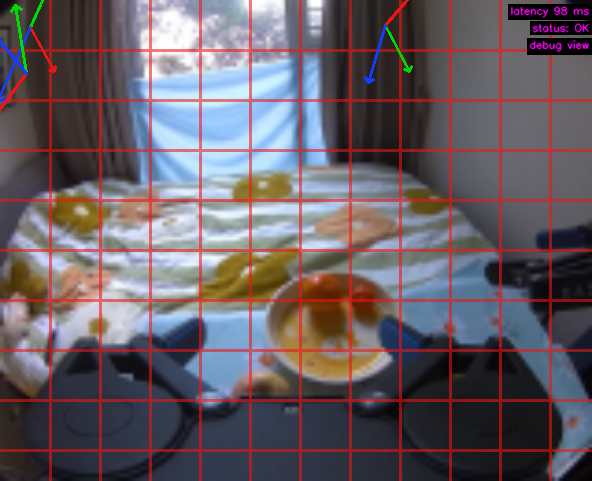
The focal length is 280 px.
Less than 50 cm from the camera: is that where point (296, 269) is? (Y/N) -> N.
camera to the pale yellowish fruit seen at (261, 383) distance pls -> 27.7 cm.
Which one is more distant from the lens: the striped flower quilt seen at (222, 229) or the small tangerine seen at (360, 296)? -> The striped flower quilt.
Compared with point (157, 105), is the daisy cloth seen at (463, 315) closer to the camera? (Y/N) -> Y.
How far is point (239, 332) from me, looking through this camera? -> 40.3 cm.
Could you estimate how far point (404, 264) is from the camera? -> 76.4 cm.
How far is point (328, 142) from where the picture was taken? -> 146.0 cm.
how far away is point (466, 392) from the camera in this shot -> 5.6 cm.
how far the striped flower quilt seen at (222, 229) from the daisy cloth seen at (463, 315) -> 81.1 cm.
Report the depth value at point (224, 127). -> 142.4 cm.
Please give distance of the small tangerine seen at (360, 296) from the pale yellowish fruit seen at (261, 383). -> 19.9 cm.
